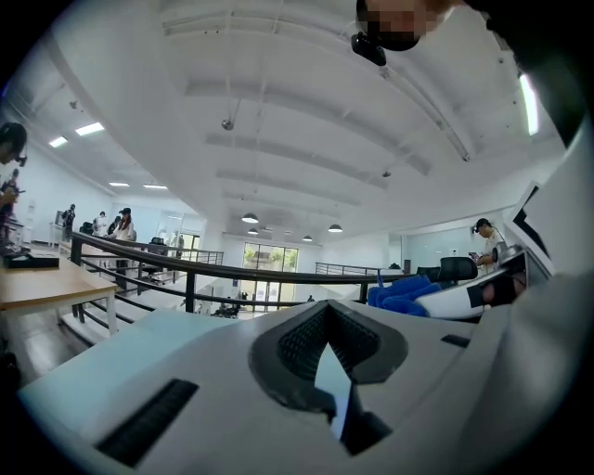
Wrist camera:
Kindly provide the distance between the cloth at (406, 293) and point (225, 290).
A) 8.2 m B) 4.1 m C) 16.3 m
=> A
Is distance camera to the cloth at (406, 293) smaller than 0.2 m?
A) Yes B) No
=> A
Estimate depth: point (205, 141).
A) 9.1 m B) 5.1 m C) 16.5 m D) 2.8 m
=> D
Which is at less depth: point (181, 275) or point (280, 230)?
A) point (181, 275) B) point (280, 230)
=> A
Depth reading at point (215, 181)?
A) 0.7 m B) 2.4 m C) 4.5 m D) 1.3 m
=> C
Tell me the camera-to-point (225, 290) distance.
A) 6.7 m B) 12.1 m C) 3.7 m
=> A
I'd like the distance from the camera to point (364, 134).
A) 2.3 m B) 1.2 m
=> A
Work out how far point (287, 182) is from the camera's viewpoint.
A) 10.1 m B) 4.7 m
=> B
